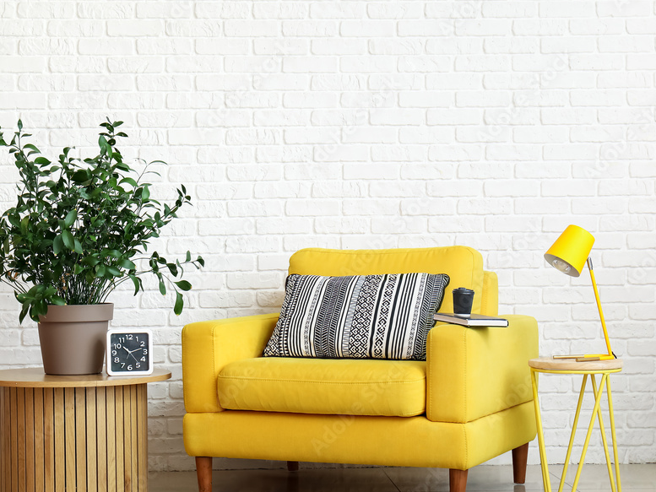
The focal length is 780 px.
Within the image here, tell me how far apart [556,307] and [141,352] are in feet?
5.94

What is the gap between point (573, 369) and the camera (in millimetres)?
2477

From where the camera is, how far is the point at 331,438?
253cm

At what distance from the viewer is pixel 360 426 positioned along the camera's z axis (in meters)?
2.51

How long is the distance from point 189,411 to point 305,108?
1.46m

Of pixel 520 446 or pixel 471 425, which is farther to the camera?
pixel 520 446

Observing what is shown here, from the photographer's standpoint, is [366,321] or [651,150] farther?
[651,150]

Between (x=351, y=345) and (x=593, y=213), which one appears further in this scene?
(x=593, y=213)

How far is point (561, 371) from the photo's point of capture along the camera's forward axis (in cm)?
249

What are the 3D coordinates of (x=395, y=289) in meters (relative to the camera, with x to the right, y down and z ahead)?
(0.25, 0.16, 2.89)

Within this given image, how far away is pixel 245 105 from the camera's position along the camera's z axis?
3.44 meters

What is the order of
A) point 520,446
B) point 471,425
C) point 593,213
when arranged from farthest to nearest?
point 593,213 → point 520,446 → point 471,425

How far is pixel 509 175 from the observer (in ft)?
11.4

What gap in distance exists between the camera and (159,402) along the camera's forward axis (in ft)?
11.1

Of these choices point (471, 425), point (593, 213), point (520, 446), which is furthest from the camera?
point (593, 213)

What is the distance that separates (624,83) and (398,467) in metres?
1.95

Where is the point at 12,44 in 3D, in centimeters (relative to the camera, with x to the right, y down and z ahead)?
(-137, -88, 336)

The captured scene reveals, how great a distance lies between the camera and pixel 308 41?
3.46 m

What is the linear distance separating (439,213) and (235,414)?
1364 millimetres

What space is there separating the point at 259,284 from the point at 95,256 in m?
0.98

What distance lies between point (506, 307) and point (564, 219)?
0.46m

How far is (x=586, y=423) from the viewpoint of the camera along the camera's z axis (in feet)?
11.3

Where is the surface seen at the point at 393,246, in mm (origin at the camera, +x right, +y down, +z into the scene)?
(286, 4, 3462)
